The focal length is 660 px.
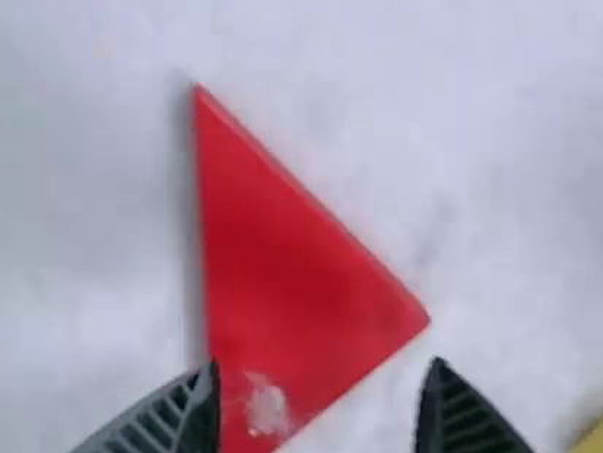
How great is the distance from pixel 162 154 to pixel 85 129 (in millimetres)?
16

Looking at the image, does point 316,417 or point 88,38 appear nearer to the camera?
point 88,38

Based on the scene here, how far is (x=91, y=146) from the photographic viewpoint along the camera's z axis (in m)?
0.130

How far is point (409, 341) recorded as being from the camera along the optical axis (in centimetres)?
14.7

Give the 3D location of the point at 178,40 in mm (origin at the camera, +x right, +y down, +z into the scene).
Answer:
(-23, -35, 124)

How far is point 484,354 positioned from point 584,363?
24mm

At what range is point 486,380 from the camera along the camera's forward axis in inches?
6.17

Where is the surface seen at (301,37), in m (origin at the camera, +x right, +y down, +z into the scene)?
(0.000, -0.035, 0.126)

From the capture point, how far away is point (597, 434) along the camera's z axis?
15.4 cm

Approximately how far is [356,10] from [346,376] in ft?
0.254

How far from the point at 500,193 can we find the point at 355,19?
4.7 cm

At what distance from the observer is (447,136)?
0.135 m

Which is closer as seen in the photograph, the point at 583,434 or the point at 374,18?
the point at 374,18

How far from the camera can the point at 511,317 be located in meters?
0.151

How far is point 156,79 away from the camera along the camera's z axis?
12.7 cm

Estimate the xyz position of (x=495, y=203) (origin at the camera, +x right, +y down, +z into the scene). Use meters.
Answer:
(0.040, -0.005, 0.141)

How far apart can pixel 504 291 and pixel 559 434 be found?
44mm

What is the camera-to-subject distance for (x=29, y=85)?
0.125 m

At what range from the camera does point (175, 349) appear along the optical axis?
0.148 m

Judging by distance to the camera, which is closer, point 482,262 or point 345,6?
point 345,6
